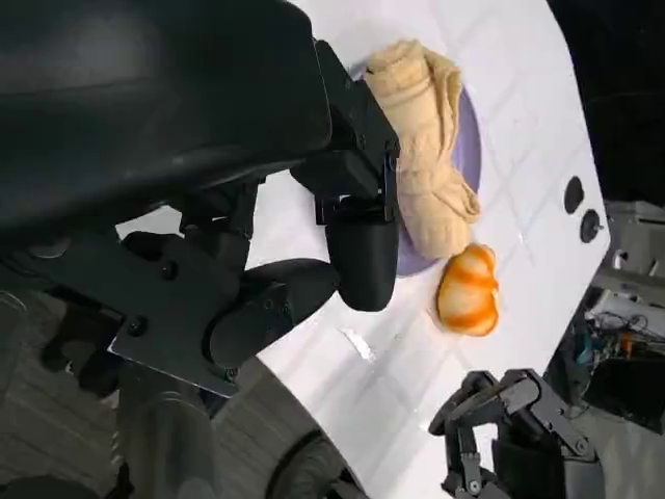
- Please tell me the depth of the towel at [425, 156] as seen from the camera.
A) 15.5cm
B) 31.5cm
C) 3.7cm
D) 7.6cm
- B
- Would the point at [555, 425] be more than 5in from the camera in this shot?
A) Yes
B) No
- A
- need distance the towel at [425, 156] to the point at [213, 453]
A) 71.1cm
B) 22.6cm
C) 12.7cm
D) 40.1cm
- D
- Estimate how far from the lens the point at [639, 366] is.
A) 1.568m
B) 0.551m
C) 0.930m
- A
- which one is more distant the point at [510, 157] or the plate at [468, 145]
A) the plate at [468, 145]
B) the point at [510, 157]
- B
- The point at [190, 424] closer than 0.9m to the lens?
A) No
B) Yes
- B
